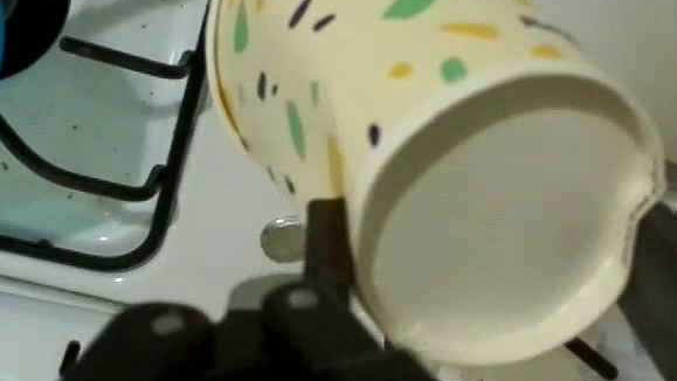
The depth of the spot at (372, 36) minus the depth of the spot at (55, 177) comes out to -19.2 cm.
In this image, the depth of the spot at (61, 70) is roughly 38.6 cm.
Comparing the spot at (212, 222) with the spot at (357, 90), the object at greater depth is the spot at (212, 222).
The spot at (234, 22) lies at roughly 20.5 cm from the camera.
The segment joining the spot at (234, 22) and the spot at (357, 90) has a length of 5.8 cm.
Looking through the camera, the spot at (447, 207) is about 15.5 cm away.
